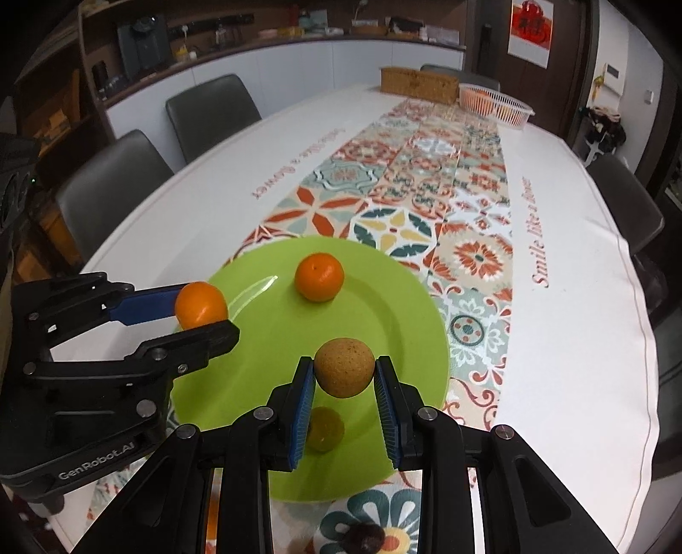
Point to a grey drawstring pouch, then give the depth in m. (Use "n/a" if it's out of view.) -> n/a
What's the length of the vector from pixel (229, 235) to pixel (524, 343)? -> 0.343 meters
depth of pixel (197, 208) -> 0.336 meters
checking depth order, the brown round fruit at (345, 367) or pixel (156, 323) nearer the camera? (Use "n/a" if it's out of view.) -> The brown round fruit at (345, 367)
